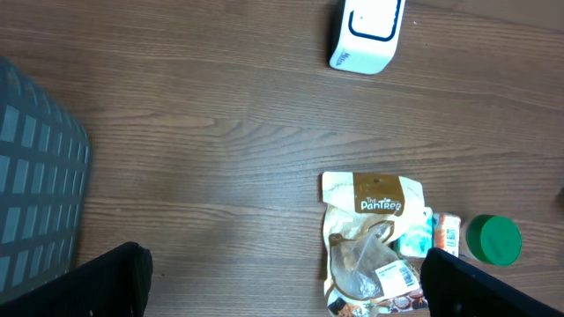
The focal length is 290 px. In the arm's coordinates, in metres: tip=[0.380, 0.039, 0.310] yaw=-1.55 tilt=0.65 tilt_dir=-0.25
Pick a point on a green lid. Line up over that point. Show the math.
Green lid: at (492, 234)
Going straight down, the gripper lands at: (237, 220)
Gap right in the image ≈ 0.332 m
Gap up in the image ≈ -0.017 m
Image right, in the arm's axes = (cos(yaw), sin(yaw)) = (cos(-1.55), sin(-1.55)) = (0.021, -1.000)
Image up, in the arm's axes = (-sin(yaw), cos(yaw)) = (1.000, 0.021)
Move = gap right × image right + gap up × image up = 0.332 × (0.021, -1.000) + (-0.017) × (1.000, 0.021) = (-0.010, -0.332) m
New position = tip + move = (0.380, 0.039) + (-0.010, -0.332) = (0.370, -0.293) m
Length of the move = √((-0.010)² + (-0.332)²) = 0.332 m
Lined up before moving (within 0.02 m)? 0.332 ≥ 0.02, so no
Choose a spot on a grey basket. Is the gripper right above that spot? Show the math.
Grey basket: at (46, 146)
Going straight down, the gripper lands at: (237, 220)
Gap right in the image ≈ -0.178 m
Gap up in the image ≈ 0.070 m
Image right, in the arm's axes = (cos(yaw), sin(yaw)) = (cos(-1.55), sin(-1.55)) = (0.021, -1.000)
Image up, in the arm's axes = (-sin(yaw), cos(yaw)) = (1.000, 0.021)
Move = gap right × image right + gap up × image up = -0.178 × (0.021, -1.000) + 0.070 × (1.000, 0.021) = (0.066, 0.179) m
New position = tip + move = (0.380, 0.039) + (0.066, 0.179) = (0.446, 0.218) m
Length of the move = √(0.066² + 0.179²) = 0.191 m
Lined up (within 0.02 m)? 0.191 ≥ 0.02, so no
